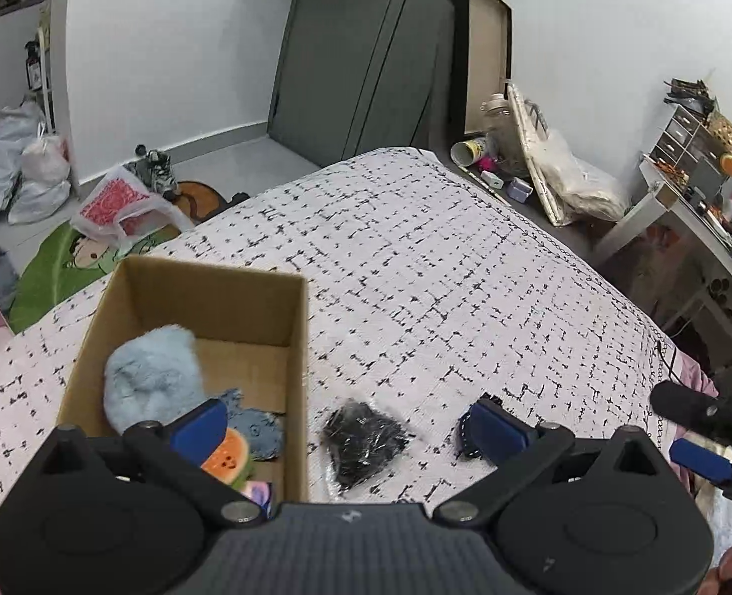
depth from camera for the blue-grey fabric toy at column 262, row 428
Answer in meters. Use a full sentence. Measured from the camera, the blue-grey fabric toy at column 262, row 428 is 0.268 meters away.
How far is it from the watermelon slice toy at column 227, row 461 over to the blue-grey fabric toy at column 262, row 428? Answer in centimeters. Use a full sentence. Measured in 3D, the distance from the watermelon slice toy at column 227, row 461 to the blue-grey fabric toy at column 262, row 428 is 5.6 centimeters.
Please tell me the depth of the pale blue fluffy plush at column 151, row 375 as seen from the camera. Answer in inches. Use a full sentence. From the lens, the pale blue fluffy plush at column 151, row 375 is about 8.5 inches away.
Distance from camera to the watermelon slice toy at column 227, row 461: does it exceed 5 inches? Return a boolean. true
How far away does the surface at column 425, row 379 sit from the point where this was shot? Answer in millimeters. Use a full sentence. From the lens, the surface at column 425, row 379 is about 352 millimeters away.
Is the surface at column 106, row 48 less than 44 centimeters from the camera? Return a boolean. false
